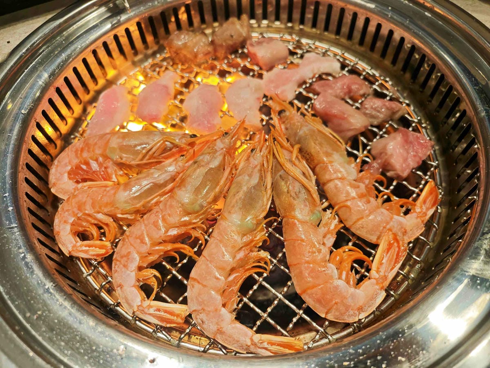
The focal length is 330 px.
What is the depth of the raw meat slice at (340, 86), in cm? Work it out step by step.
Opposite edges: (312, 91), (366, 83)
Physical size ≈ 4.5 cm
Size in pixels = √((366 − 312)² + (91 − 83)²) = 55 px
Distance from the camera = focal length × physical size ÷ size in pixels = 330 × 4.5 ÷ 55 = 27.0 cm
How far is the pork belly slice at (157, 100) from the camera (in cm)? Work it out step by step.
Opposite edges: (170, 70), (147, 122)
Physical size ≈ 4.9 cm
Size in pixels = √((170 − 147)² + (122 − 70)²) = 57 px
Distance from the camera = focal length × physical size ÷ size in pixels = 330 × 4.9 ÷ 57 = 28.4 cm
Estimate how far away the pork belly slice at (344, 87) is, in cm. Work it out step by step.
Opposite edges: (311, 90), (368, 84)
Physical size ≈ 4.6 cm
Size in pixels = √((368 − 311)² + (90 − 84)²) = 57 px
Distance from the camera = focal length × physical size ÷ size in pixels = 330 × 4.6 ÷ 57 = 26.6 cm
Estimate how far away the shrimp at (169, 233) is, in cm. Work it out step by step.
Opposite edges: (239, 122), (174, 325)
Physical size ≈ 13.9 cm
Size in pixels = √((239 − 174)² + (325 − 122)²) = 213 px
Distance from the camera = focal length × physical size ÷ size in pixels = 330 × 13.9 ÷ 213 = 21.5 cm
